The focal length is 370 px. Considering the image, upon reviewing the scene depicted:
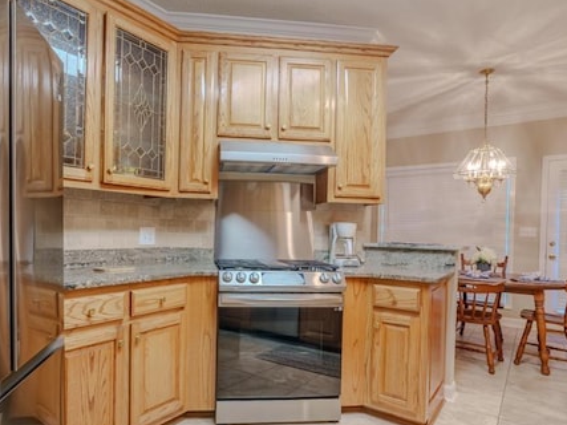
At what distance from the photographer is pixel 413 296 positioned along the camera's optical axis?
7.11 ft

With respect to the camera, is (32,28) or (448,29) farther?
(448,29)

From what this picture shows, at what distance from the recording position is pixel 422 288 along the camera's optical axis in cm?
215

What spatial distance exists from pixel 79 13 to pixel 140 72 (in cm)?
42

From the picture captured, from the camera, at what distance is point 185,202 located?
8.56ft

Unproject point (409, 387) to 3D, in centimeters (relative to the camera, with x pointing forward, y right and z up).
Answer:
(218, 69, -98)

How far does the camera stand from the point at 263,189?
2692 millimetres

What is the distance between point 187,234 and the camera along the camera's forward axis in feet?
8.52

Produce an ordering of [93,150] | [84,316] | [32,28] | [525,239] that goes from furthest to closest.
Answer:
1. [525,239]
2. [93,150]
3. [84,316]
4. [32,28]

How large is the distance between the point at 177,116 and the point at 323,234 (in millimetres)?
1313

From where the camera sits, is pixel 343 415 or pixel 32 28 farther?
pixel 343 415

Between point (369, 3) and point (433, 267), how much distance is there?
1744 mm

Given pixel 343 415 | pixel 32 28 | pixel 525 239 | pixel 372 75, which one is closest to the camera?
pixel 32 28

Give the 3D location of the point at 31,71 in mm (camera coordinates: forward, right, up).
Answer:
(865, -631, 353)

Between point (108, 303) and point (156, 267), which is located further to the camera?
point (156, 267)

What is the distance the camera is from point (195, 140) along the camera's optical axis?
2.36 metres

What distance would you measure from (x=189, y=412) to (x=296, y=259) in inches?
47.5

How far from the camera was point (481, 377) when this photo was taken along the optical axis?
309 cm

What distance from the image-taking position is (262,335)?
208 centimetres

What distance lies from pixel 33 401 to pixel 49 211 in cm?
50

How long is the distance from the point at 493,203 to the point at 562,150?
2.77 ft

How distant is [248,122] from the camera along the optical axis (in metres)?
2.46

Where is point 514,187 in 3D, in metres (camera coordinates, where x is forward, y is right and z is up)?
(4.87, 2.66, 0.27)
